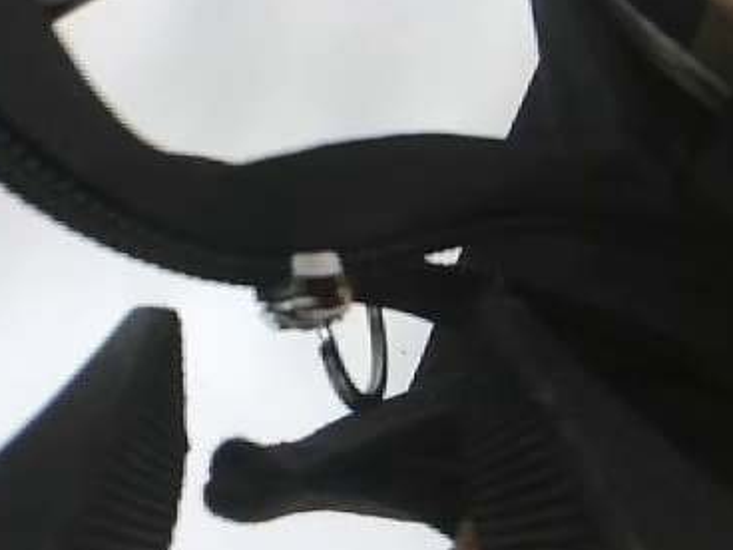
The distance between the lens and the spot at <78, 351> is 35 cm.
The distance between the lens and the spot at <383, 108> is 31 cm.
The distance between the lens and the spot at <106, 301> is 35 cm.
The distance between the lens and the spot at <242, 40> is 33 cm.
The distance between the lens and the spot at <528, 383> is 10 cm.
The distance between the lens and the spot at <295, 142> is 32 cm.
